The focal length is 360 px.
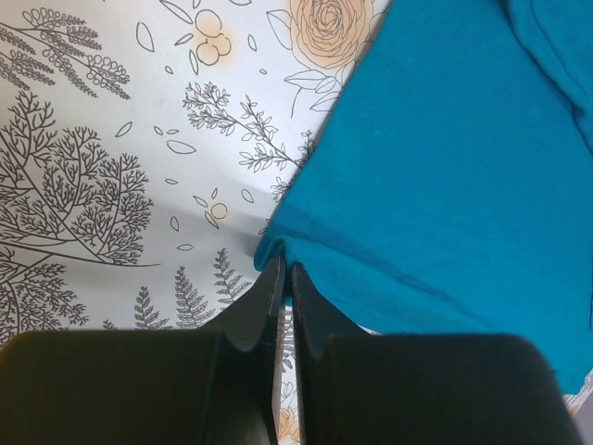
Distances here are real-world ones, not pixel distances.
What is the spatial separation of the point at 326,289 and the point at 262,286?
3.81 inches

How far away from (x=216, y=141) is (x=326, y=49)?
60 millimetres

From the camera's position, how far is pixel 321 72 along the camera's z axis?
155mm

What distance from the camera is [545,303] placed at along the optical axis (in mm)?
350

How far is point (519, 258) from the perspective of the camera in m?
0.293

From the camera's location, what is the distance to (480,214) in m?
0.246

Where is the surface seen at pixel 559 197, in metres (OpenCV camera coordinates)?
(0.214, -0.023, 0.284)

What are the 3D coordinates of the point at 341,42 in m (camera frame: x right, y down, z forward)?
(0.022, -0.078, 0.153)

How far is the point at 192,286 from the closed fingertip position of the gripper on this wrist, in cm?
4.8

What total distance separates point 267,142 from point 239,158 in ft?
0.046

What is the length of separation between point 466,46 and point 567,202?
0.190m

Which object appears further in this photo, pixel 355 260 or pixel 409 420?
pixel 355 260

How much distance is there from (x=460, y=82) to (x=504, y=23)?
3.8cm

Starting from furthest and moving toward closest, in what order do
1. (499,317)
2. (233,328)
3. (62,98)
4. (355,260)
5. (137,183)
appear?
(499,317), (355,260), (137,183), (62,98), (233,328)

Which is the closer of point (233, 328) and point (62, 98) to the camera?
point (233, 328)

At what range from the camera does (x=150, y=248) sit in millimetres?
151

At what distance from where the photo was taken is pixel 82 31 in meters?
0.113

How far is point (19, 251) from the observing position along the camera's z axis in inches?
5.07

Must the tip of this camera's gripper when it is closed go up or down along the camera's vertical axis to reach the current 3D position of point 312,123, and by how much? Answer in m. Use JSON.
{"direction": "up", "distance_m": 0.064}

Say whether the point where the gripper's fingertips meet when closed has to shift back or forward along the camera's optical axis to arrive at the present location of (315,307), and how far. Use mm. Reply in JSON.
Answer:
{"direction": "back", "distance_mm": 56}

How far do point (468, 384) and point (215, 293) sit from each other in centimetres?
15.4

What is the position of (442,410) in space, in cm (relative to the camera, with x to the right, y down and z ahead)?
(1.2, 1.5, 2.9)

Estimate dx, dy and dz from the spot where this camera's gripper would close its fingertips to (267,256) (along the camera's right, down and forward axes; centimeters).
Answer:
(-0.9, -0.3, 2.7)

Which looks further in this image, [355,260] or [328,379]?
[355,260]

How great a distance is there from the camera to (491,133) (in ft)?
0.716

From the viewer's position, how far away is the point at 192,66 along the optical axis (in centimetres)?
13.1

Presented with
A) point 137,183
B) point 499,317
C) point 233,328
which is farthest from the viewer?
point 499,317
